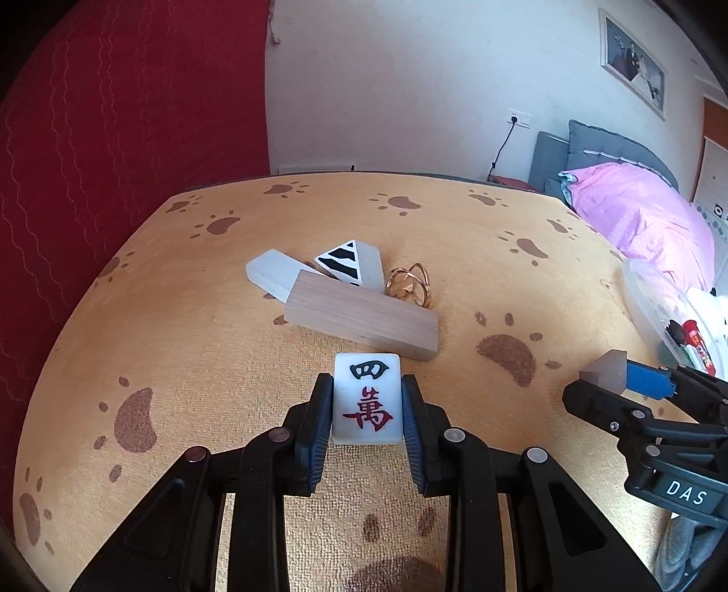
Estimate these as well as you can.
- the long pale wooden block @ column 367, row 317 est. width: 3.2 cm
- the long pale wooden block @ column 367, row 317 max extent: 8.9 cm
